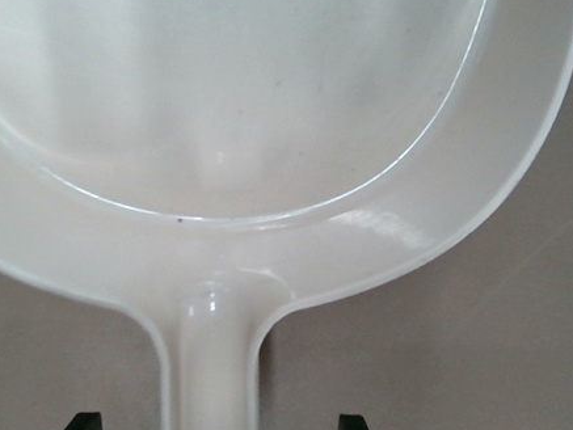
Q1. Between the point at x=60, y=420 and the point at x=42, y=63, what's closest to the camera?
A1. the point at x=42, y=63

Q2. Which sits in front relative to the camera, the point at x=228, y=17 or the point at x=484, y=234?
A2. the point at x=228, y=17

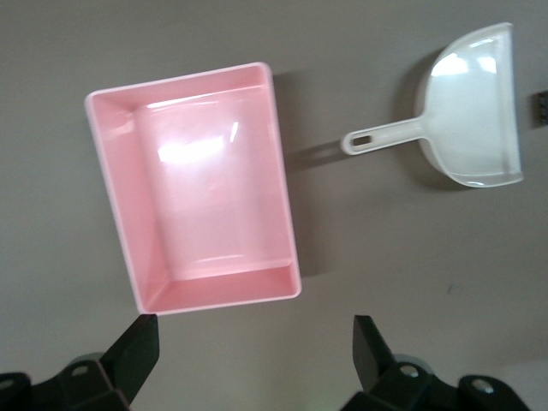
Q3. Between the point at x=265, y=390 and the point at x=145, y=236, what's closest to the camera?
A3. the point at x=145, y=236

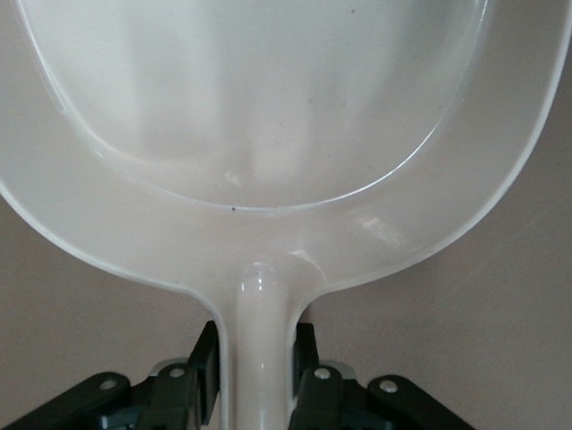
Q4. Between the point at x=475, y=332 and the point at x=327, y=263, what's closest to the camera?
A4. the point at x=327, y=263

